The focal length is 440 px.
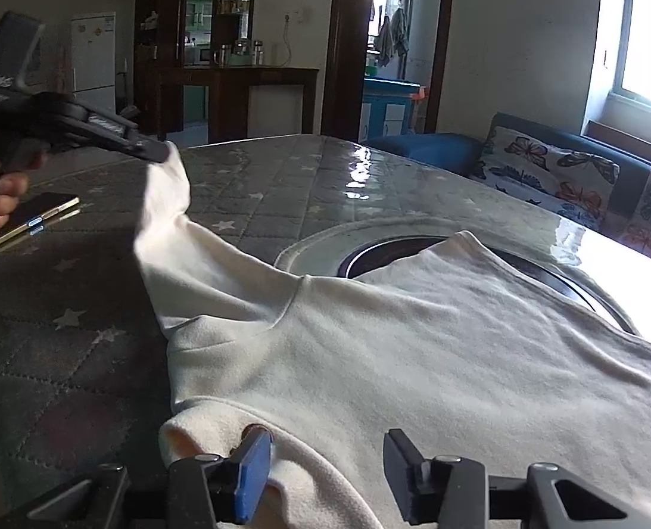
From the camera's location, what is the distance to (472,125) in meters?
2.093

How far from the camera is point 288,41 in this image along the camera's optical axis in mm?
2808

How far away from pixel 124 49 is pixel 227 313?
5.031 metres

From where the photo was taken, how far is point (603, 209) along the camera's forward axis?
5.068ft

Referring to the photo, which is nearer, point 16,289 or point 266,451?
point 266,451

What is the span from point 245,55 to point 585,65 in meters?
2.233

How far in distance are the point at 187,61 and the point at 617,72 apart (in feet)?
12.773

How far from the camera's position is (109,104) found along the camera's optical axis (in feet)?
12.971

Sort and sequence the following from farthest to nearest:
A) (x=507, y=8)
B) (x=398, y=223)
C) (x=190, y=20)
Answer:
1. (x=190, y=20)
2. (x=507, y=8)
3. (x=398, y=223)

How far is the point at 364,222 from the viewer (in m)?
0.459

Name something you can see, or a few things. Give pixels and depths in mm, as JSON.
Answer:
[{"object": "dark round inset", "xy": [385, 255], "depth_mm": 398}, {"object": "phone", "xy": [27, 223], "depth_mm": 406}]

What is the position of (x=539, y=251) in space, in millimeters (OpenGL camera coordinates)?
(234, 21, -448)

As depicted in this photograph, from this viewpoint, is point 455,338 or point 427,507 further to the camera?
point 455,338

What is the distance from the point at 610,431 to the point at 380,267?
0.228 meters

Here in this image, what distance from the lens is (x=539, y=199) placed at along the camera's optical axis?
1.586m

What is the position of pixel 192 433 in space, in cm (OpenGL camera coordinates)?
(-4.9, -6.1, -14.9)

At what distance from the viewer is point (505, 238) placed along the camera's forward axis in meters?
0.472

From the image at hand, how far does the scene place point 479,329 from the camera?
0.297 m
